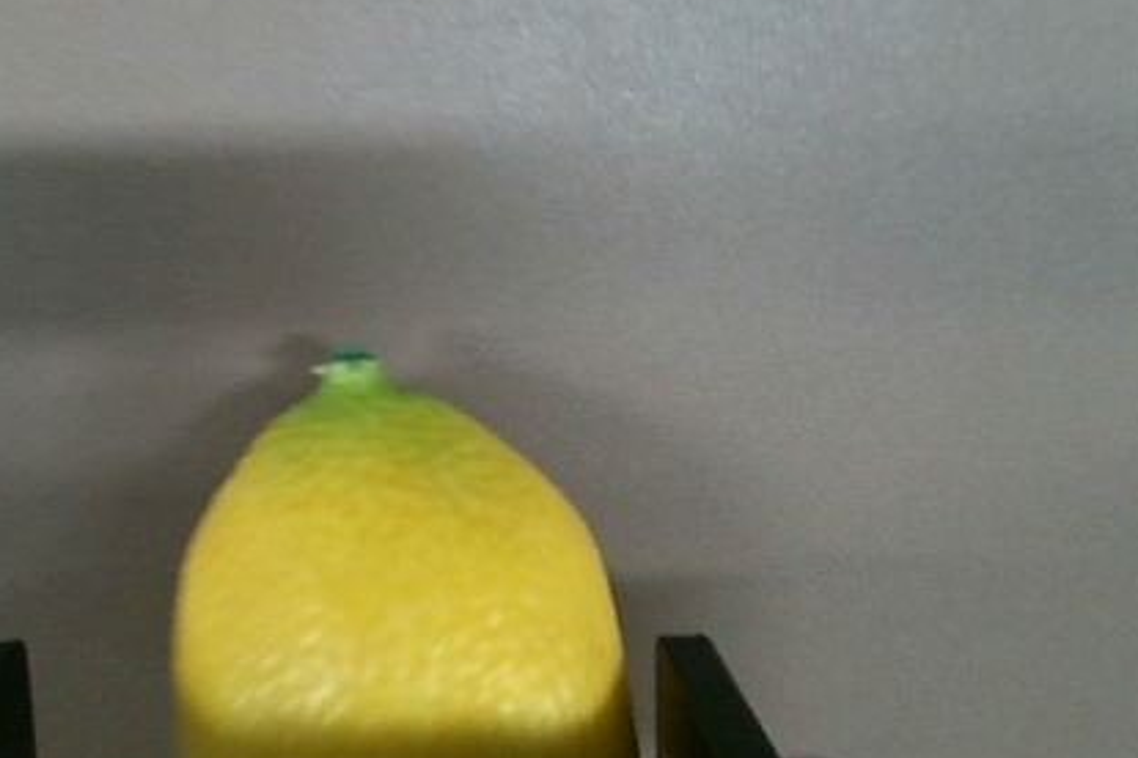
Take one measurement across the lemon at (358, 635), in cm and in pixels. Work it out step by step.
True span ~ 5.6 cm
Endpoints: (174, 635), (619, 635)
Span in pixels = 619 - 174 = 445 px
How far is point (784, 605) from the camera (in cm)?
18.0
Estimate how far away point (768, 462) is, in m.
0.176
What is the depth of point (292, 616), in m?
0.123
